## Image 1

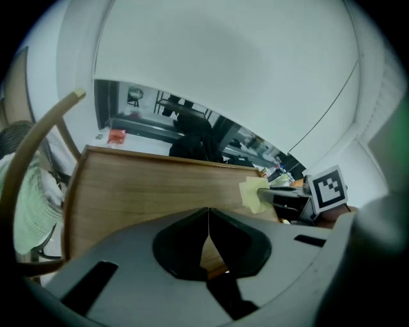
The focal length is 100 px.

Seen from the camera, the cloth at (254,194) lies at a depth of 22.7 cm.
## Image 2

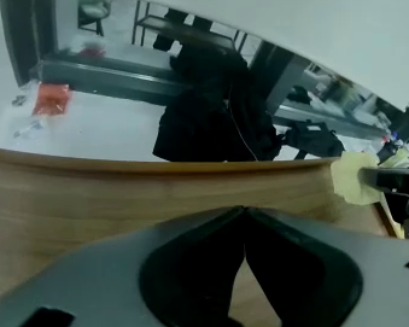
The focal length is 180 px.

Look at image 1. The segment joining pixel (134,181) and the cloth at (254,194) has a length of 28.7 cm.
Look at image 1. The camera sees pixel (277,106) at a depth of 50.1 cm.
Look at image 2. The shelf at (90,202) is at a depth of 17.4 cm.
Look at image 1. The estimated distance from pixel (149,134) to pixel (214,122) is 57.5 cm.
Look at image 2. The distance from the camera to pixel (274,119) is 76.6 cm.
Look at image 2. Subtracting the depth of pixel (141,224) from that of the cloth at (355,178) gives 5.8 cm.
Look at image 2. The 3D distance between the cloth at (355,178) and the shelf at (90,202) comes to 35.7 cm.
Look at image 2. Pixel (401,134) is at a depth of 109.9 cm.
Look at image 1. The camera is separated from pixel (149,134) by 62.8 cm.
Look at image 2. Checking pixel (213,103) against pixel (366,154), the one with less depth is pixel (366,154).
